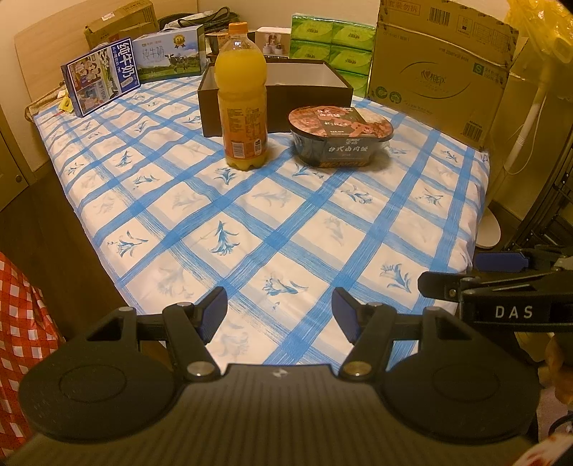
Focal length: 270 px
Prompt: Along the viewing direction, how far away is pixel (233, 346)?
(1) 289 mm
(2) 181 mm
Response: 1

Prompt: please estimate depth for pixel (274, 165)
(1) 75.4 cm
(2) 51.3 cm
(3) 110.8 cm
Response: 2

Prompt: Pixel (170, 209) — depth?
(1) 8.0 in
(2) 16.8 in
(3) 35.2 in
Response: 2

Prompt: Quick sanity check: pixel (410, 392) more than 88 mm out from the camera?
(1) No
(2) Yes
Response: 1

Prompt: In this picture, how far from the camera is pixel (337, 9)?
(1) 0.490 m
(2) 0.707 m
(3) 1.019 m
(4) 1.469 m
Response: 3

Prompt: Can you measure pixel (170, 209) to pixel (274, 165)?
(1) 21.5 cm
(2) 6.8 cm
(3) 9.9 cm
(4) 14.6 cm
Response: 1

